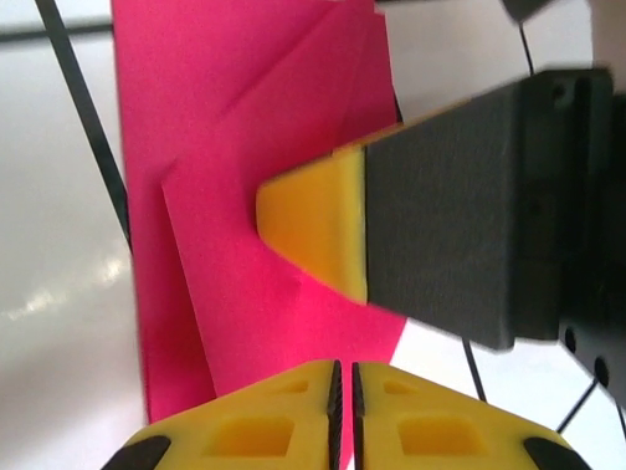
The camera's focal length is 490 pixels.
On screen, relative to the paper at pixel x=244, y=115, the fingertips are lower.
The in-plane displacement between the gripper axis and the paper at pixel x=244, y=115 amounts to 3 cm left and 3 cm up.
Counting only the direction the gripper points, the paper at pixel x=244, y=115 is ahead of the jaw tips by 7 cm.
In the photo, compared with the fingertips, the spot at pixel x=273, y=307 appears higher.
